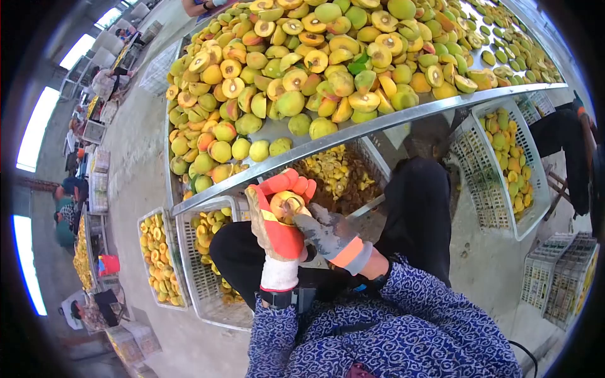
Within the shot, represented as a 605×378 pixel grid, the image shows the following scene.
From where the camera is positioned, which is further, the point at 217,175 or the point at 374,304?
the point at 217,175

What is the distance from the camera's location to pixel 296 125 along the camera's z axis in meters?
0.45

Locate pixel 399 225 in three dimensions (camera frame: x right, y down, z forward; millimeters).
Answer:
(170, 59, 335)

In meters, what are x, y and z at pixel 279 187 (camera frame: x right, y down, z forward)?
(-0.049, -0.011, 0.310)

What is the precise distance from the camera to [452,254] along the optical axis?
0.66 meters

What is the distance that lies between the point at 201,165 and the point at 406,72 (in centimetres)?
58.9

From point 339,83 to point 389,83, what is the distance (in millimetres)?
124

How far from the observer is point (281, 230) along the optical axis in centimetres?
29.9

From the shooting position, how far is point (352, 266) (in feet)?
0.96

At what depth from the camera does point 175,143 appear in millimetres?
491

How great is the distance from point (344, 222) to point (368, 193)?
42.8cm

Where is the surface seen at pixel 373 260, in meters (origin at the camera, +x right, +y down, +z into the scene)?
(0.110, 0.114, 0.310)

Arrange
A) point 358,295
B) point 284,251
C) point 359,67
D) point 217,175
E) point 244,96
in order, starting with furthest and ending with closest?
point 217,175 → point 244,96 → point 358,295 → point 359,67 → point 284,251

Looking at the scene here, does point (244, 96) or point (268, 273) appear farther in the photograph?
point (244, 96)

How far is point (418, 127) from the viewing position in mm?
736

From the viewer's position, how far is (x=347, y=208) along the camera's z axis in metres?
0.72

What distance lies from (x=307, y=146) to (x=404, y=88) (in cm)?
28.2

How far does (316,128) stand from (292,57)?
18.2 centimetres

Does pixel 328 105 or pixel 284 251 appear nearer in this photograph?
pixel 284 251

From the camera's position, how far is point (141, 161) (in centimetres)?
121.2

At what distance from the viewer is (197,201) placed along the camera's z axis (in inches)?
18.22

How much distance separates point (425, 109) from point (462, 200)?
57.9cm

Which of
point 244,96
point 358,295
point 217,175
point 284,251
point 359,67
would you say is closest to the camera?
point 284,251
